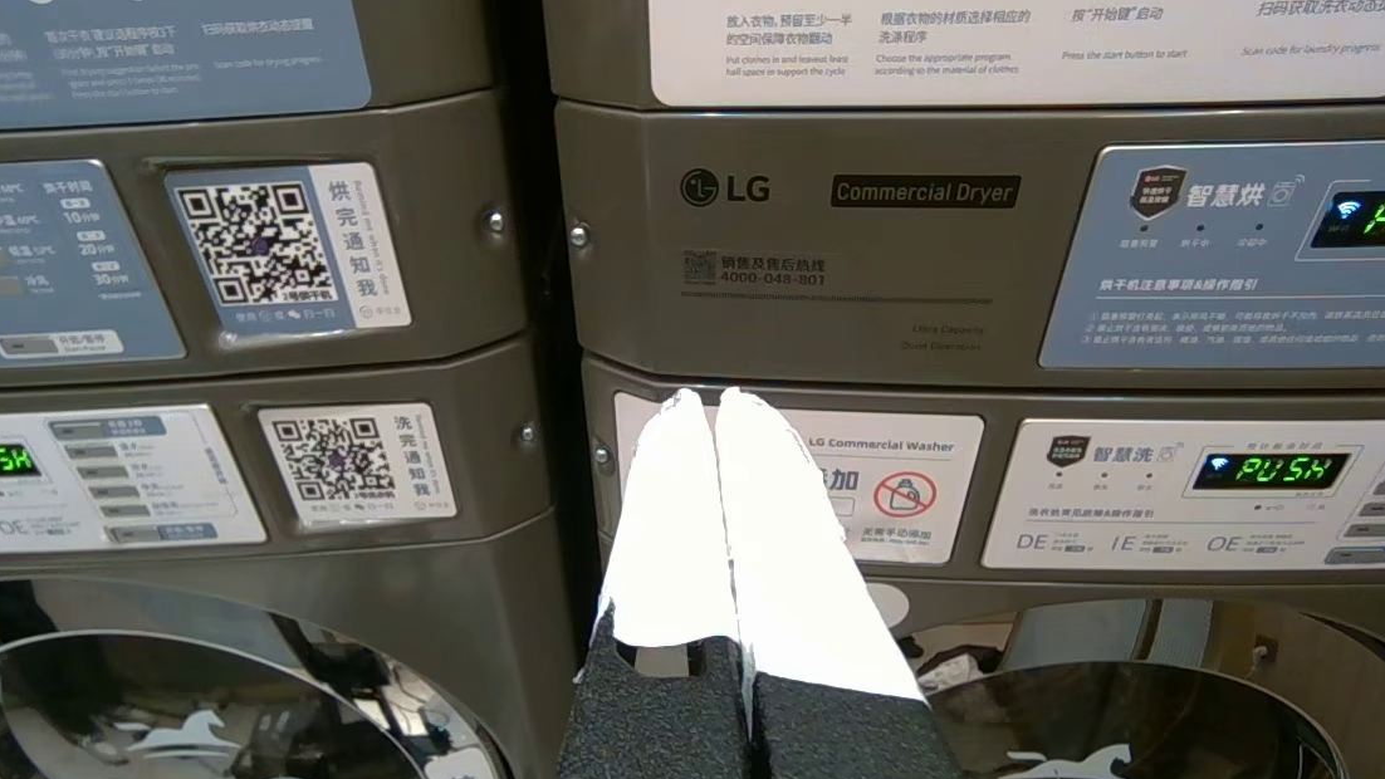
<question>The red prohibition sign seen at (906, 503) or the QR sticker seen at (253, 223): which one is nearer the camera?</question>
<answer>QR sticker</answer>
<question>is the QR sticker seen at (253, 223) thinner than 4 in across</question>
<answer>yes</answer>
